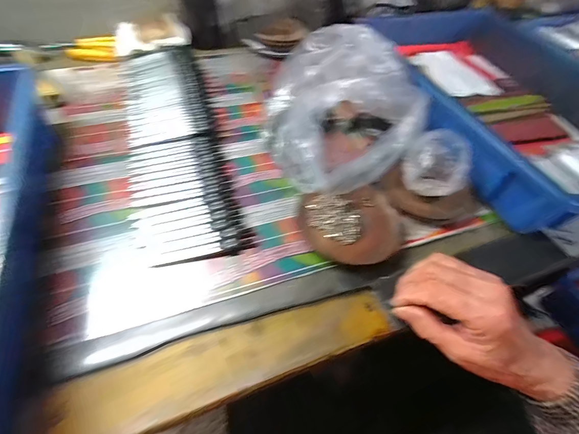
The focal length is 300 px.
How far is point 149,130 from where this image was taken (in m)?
0.407

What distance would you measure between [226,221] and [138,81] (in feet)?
1.005

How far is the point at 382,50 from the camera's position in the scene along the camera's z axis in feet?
1.279

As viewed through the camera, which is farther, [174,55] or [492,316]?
[174,55]

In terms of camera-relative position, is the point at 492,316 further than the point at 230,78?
No

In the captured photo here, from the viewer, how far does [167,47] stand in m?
0.513

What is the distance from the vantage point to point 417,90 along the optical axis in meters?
0.387

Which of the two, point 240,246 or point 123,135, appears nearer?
point 240,246

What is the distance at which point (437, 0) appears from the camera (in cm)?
63.9

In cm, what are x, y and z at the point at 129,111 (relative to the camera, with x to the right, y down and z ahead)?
(-22.4, -14.8, 42.5)

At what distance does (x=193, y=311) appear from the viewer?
28.4 centimetres

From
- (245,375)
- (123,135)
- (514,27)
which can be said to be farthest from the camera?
(514,27)

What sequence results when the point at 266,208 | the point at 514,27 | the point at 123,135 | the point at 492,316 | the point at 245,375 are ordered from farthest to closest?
the point at 514,27 > the point at 123,135 > the point at 266,208 > the point at 245,375 > the point at 492,316

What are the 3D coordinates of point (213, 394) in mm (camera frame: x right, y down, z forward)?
(-62, 143, 244)

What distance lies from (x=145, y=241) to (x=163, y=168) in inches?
4.27

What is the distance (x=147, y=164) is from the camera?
0.378 m

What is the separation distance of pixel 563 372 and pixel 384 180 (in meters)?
0.233

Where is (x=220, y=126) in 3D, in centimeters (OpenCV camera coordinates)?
(-9.9, -13.0, 43.5)

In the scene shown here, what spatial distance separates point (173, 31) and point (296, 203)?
43.0cm

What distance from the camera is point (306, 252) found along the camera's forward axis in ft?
1.049

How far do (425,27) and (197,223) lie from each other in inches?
23.71

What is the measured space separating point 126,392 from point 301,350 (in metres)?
0.144

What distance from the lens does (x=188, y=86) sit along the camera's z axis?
45.9 cm
